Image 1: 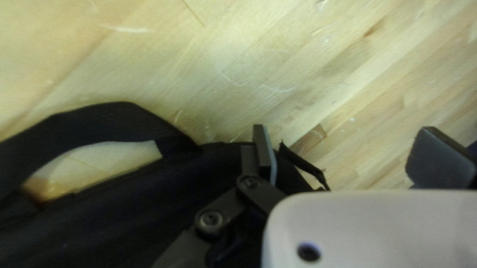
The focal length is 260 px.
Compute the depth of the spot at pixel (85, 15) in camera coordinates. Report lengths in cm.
10.7
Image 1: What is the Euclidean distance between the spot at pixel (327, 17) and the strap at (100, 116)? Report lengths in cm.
14.3
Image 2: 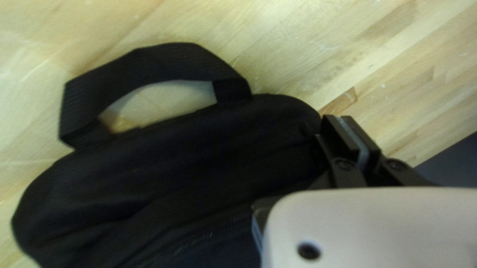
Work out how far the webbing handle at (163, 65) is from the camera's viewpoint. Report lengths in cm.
14.5
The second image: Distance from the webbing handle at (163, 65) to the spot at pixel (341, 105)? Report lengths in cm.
18.5
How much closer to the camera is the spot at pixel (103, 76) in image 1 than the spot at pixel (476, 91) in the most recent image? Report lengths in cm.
23.7
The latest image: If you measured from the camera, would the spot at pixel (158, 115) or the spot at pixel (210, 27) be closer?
spot at pixel (210, 27)
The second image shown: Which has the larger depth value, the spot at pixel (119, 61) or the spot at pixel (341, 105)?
spot at pixel (341, 105)
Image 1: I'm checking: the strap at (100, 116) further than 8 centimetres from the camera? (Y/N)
Y
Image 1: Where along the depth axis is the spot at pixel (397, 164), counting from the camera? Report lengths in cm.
39.0
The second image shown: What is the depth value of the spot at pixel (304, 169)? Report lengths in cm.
16.5
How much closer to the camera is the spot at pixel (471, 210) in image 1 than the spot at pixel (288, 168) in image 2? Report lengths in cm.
8.8
